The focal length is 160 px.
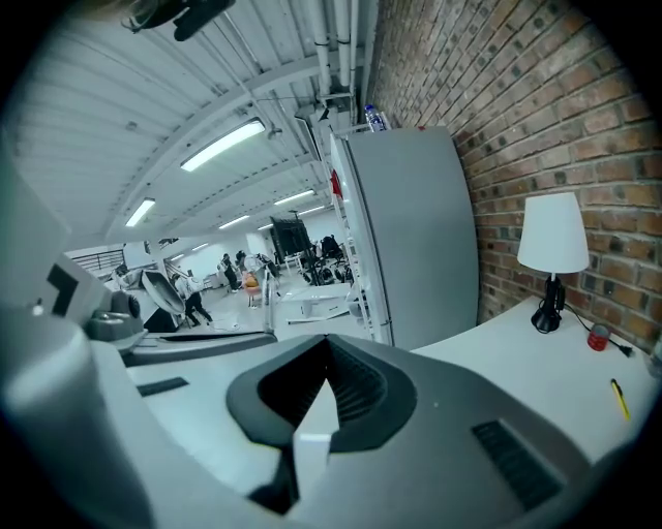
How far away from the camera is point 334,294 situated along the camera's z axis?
209.8cm

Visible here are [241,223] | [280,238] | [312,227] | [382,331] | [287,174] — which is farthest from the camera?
[312,227]

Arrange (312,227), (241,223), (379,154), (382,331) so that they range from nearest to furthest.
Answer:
1. (379,154)
2. (382,331)
3. (241,223)
4. (312,227)

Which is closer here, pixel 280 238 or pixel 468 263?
pixel 468 263

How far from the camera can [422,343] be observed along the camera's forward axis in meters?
0.652

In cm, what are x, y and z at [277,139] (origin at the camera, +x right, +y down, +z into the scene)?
(-82.2, -192.7, 209.9)

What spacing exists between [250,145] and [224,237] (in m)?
2.566

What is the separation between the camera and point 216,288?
148.94 inches

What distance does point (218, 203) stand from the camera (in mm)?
3405

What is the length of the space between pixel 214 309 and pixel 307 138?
4484 millimetres

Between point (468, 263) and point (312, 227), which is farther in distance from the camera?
point (312, 227)

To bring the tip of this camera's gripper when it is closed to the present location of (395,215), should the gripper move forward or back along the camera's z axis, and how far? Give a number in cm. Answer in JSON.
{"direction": "forward", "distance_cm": 46.5}

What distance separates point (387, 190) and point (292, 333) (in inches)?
80.39

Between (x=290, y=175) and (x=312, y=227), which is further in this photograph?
(x=312, y=227)

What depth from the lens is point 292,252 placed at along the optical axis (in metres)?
2.650

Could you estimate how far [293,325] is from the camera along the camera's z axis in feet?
7.093

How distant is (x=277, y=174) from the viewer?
2979mm

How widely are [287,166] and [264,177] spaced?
0.532 m

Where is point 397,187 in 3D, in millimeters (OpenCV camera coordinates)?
(269, -282, 553)

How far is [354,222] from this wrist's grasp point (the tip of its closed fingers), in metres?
0.606

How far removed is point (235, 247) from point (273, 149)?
8.702 ft

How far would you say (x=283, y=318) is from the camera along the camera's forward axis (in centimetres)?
245.1

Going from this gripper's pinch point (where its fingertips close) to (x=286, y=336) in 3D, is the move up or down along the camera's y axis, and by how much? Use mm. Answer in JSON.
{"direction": "down", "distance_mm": 985}

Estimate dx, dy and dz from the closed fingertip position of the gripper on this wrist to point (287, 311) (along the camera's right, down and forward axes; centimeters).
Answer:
(-62.1, 73.2, 214.0)

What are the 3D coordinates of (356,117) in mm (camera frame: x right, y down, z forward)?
(335, -1733, 1503)

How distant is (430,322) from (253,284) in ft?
11.682

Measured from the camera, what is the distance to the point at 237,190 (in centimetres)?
303.6
